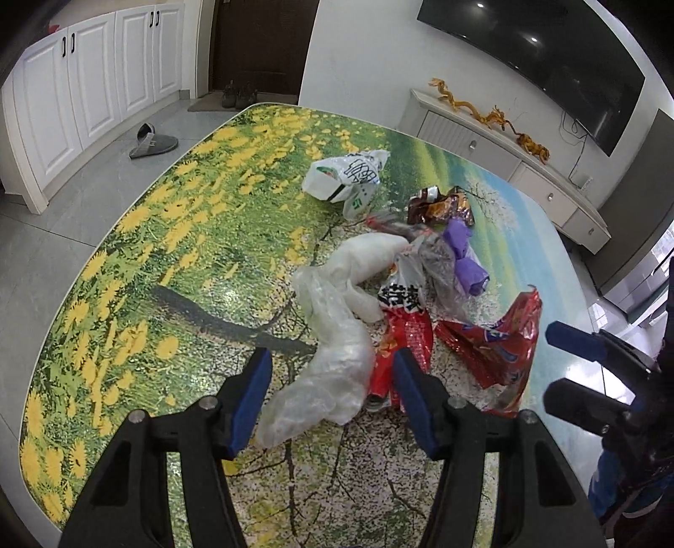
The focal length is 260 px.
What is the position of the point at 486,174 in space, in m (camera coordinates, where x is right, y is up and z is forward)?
(0.270, 0.194, 0.370)

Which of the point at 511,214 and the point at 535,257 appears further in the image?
the point at 511,214

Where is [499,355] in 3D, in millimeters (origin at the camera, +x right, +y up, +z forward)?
(90, -39, 116)

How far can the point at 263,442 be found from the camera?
3.83 inches

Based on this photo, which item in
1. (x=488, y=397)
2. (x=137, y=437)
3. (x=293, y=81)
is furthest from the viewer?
(x=293, y=81)

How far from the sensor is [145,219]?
0.578 ft

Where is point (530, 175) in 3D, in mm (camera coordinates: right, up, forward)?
(1086, 597, 1021)

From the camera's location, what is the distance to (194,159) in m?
0.235

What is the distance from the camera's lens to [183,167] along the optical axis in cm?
22.3

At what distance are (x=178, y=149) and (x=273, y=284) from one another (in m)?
1.345

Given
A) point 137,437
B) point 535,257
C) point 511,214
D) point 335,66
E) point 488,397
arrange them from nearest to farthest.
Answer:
point 137,437, point 488,397, point 535,257, point 511,214, point 335,66

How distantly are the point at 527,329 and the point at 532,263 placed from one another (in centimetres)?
21.9

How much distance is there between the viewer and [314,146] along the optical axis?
285mm

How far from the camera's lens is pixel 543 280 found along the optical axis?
242 mm

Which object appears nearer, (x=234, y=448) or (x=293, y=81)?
(x=234, y=448)

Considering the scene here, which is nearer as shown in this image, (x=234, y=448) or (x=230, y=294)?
(x=234, y=448)

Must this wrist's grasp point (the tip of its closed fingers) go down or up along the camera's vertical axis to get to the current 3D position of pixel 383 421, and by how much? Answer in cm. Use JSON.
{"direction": "down", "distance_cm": 4.4}

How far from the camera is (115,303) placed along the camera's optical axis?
0.132 meters

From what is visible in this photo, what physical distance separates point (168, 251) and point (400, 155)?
306 millimetres

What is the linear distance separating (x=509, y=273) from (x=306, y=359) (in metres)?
0.226

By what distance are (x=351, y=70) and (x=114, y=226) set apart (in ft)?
4.702

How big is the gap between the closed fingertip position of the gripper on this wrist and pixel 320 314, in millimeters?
22

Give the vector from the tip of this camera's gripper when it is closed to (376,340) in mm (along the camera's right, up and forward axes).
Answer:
(27, -1, 29)

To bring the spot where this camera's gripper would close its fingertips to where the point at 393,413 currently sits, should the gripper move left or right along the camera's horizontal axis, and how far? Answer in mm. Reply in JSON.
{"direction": "right", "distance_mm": 35}

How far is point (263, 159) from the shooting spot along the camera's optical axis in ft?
0.821

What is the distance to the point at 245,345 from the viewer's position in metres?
0.141

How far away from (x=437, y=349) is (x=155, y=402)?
0.182 meters
